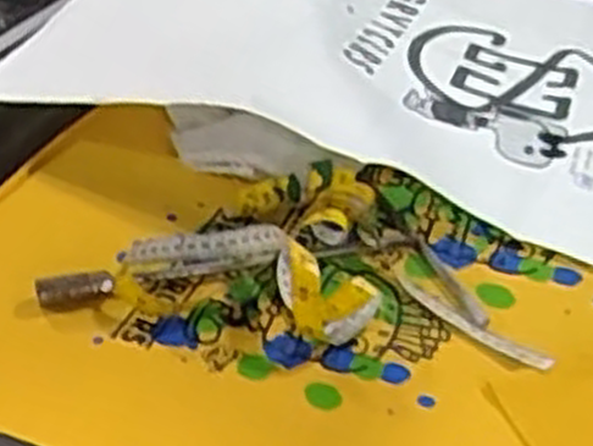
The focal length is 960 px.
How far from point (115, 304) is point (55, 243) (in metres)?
0.09

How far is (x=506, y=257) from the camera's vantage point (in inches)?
28.28

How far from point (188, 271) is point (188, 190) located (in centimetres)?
10.1

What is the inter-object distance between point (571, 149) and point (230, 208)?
0.30 metres

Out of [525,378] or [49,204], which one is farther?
[49,204]

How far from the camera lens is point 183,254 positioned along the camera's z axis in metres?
0.67

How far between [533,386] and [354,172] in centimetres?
21.0

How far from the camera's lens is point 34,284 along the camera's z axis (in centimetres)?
61.7

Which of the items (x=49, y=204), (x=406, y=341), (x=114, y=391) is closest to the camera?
(x=114, y=391)

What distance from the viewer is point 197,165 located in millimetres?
771

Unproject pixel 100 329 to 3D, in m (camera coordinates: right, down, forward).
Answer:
(-0.128, 0.069, 0.616)

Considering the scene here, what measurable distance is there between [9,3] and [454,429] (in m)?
2.12

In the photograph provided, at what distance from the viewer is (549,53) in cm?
96.6

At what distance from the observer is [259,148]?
746 millimetres

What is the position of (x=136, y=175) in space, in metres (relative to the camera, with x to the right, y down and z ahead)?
(-0.126, -0.037, 0.749)

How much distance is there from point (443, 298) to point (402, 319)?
37mm

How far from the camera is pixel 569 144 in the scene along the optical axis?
0.83m

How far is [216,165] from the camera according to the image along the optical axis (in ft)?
2.50

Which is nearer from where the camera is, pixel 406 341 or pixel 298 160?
pixel 406 341

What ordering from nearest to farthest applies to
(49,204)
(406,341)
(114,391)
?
(114,391) → (406,341) → (49,204)

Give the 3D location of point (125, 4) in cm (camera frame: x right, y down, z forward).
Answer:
(-15.9, -20.1, 90.1)

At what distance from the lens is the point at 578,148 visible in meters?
0.83

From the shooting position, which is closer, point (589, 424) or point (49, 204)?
point (589, 424)
